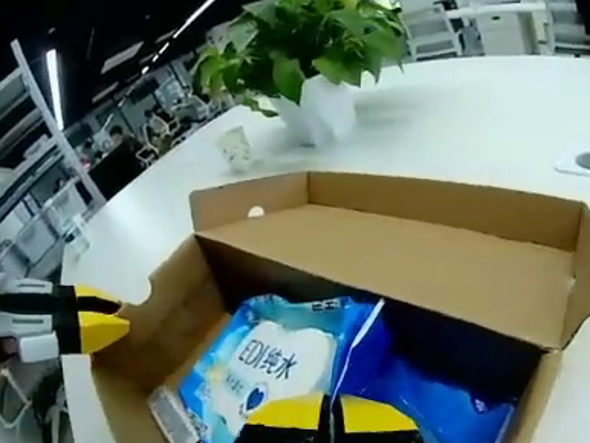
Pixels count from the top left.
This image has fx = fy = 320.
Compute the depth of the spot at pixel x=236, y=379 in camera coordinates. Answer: 15.6cm.
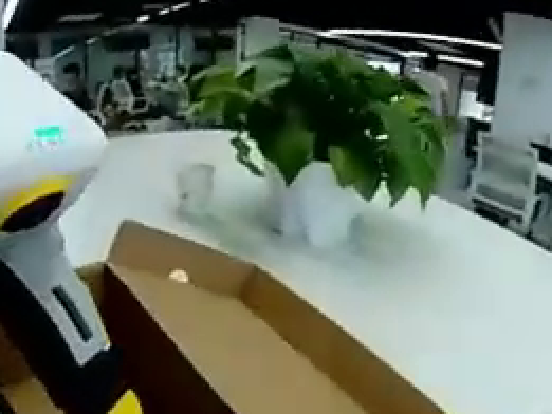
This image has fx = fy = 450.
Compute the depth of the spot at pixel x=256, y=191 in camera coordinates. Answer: 93.7cm.
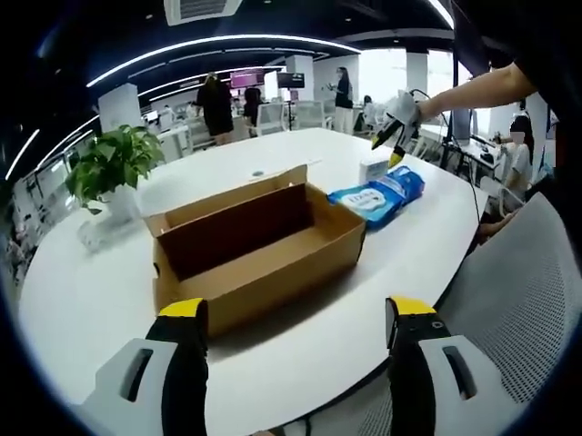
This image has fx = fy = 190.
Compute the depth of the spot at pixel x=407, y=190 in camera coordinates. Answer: 43.2cm.
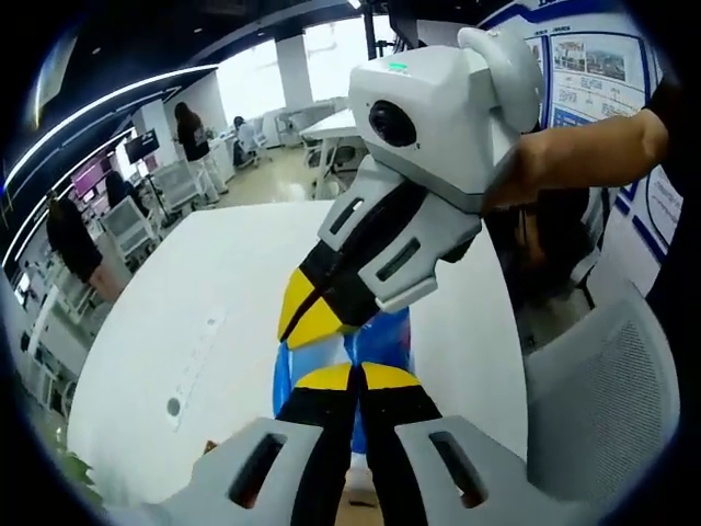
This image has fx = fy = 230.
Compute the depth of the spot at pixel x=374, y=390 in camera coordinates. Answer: 7.9cm.
